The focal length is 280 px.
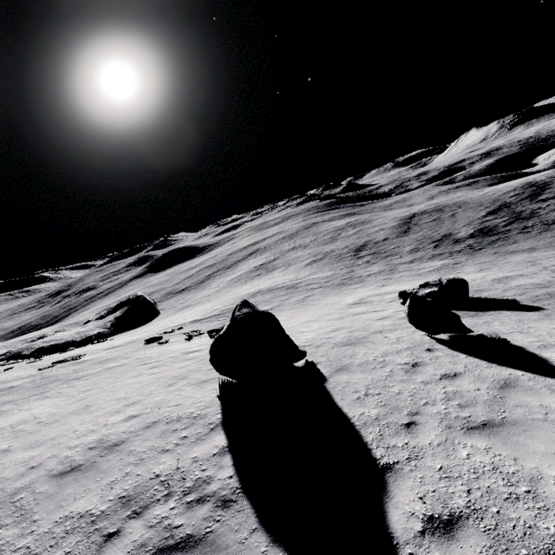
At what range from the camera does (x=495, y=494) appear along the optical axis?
13.5 feet

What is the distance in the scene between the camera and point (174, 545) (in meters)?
4.36

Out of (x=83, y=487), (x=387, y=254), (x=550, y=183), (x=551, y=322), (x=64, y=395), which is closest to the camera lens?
(x=83, y=487)

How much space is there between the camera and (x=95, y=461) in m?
6.78

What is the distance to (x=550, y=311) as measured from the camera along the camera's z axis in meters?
11.5

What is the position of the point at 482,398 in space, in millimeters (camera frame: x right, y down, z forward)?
(4593, 2709, 6215)

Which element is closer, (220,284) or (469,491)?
(469,491)

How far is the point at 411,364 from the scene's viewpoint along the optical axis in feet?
27.1

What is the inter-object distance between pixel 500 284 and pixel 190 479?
67.9 feet

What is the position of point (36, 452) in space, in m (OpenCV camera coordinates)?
(-6.72, 4.88, 7.75)

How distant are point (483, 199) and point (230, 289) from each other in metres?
47.0

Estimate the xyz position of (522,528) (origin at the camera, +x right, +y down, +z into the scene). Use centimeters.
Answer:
(320, 328, 362)

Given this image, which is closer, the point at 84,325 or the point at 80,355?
the point at 80,355

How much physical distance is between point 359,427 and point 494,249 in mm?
31861

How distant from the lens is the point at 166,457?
251 inches

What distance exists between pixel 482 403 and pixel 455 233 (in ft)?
124

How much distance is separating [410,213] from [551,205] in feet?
74.5

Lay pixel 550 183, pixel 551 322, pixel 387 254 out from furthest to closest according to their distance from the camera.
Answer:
1. pixel 550 183
2. pixel 387 254
3. pixel 551 322

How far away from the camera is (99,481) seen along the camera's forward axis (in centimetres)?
609

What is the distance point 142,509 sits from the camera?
16.9ft

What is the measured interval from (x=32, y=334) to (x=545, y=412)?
93.1m

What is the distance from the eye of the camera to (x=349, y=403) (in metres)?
6.95

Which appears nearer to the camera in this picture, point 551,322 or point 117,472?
point 117,472
